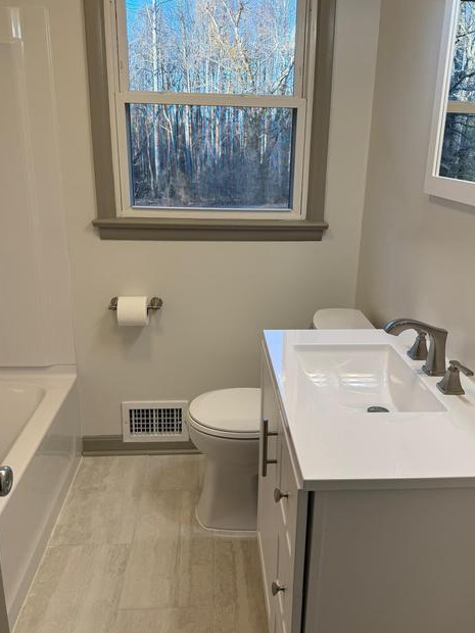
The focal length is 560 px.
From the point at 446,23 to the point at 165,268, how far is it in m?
1.45

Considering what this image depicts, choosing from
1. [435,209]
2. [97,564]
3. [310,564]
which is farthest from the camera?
[97,564]

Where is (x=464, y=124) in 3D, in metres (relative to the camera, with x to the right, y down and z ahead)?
(0.60, -0.51, 1.47)

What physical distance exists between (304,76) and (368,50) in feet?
0.89

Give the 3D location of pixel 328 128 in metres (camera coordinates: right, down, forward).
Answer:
(0.39, -0.80, 2.36)

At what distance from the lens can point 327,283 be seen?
2578 mm

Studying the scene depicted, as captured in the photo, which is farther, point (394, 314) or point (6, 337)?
point (6, 337)

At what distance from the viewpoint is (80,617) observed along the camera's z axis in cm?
181

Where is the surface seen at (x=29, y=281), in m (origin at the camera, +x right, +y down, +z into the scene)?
(-0.90, -0.15, 2.47)

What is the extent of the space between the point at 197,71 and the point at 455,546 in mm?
2004

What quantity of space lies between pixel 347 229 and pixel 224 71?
846mm

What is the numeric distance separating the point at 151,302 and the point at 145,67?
3.21 ft

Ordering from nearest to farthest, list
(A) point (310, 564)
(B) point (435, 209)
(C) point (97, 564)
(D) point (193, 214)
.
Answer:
(A) point (310, 564) < (B) point (435, 209) < (C) point (97, 564) < (D) point (193, 214)

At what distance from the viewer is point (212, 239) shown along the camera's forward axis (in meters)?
2.47

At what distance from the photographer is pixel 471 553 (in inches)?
41.7

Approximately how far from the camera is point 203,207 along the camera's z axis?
2490 mm

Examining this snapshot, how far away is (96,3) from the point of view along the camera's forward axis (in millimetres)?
2159

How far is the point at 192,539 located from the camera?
2165mm

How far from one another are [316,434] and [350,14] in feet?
5.99

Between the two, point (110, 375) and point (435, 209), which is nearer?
point (435, 209)

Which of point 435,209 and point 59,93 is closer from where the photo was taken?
point 435,209

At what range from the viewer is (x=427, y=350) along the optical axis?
1.54 metres

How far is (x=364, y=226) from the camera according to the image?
2.45 m
